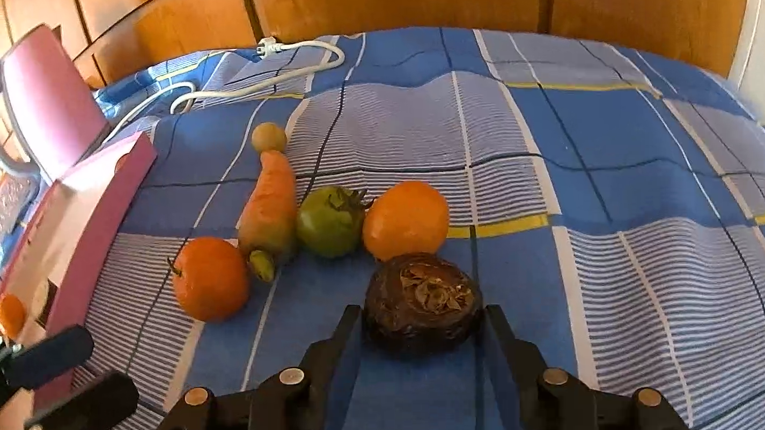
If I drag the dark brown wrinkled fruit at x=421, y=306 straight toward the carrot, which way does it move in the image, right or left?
left

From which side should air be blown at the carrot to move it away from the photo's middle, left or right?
right

